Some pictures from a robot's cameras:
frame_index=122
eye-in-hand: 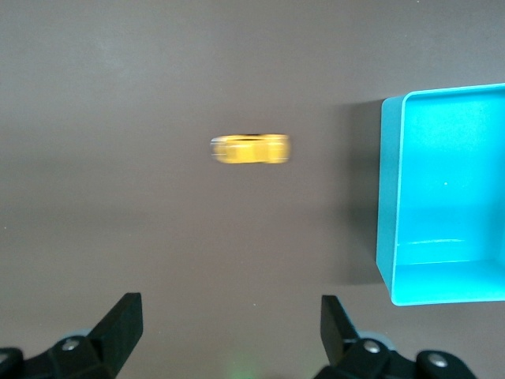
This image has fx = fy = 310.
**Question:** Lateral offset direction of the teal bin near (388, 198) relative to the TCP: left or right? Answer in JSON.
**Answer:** {"result": "right"}

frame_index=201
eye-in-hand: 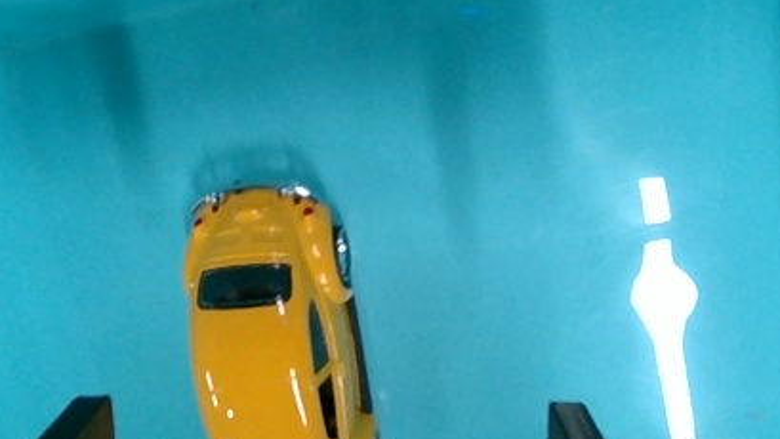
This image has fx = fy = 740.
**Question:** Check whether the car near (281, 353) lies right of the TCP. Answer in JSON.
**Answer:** {"result": false}

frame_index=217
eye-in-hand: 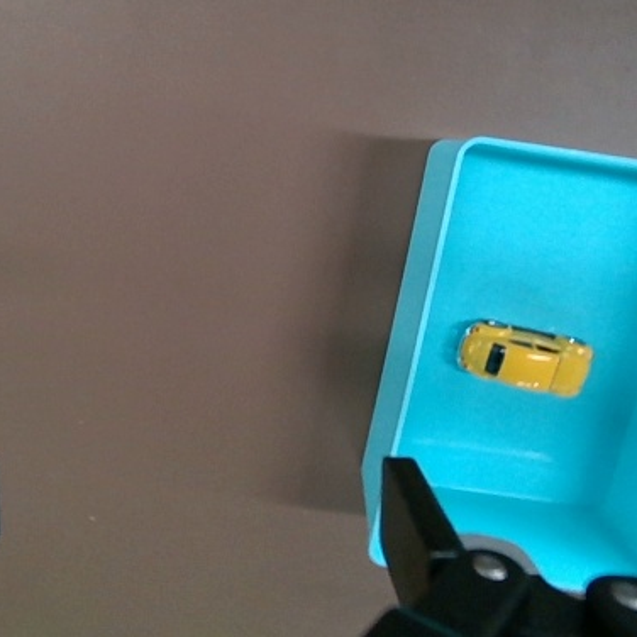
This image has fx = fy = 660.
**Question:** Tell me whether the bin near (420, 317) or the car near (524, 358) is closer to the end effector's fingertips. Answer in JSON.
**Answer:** {"result": "bin"}

